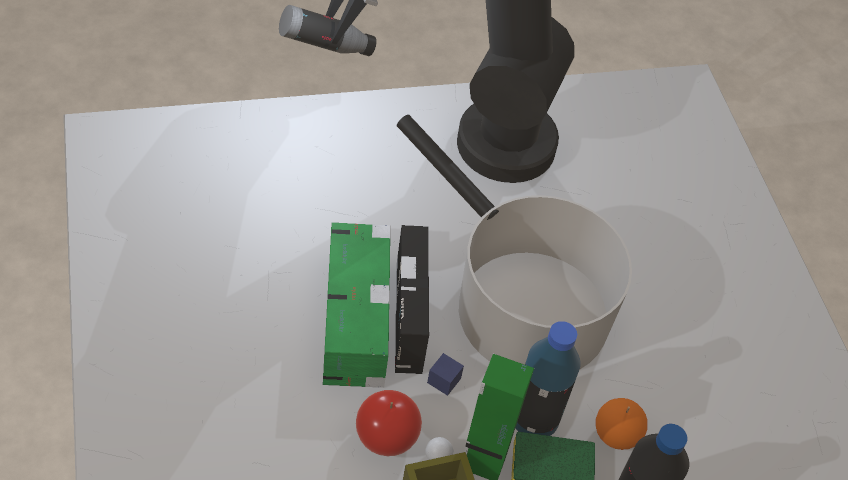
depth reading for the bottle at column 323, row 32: 1.65 meters
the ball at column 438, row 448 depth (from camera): 1.36 meters
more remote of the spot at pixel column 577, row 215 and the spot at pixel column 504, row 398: The spot at pixel column 577, row 215
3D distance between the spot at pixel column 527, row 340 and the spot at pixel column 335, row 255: 0.26 meters
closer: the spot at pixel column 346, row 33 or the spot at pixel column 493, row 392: The spot at pixel column 493, row 392
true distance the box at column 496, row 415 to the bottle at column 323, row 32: 0.64 meters
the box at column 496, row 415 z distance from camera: 1.27 meters
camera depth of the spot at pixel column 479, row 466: 1.36 meters
